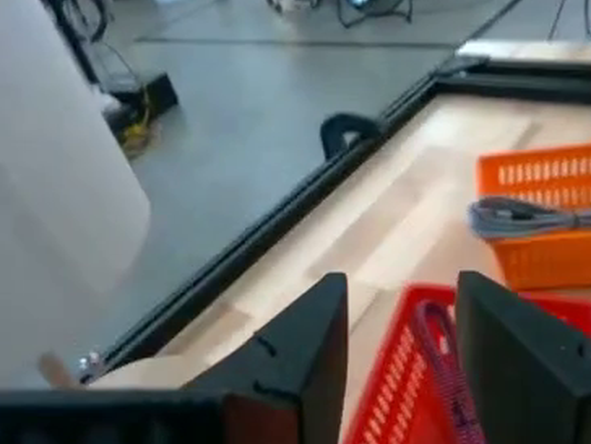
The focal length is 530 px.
**Question:** Would rotating the camera to the right push the orange basket at pixel 588,176 further from the centre of view?
**Answer:** no

**Question:** Which way, left or right, is the correct direction to pan the camera to centre the orange basket at pixel 588,176?
**Answer:** right

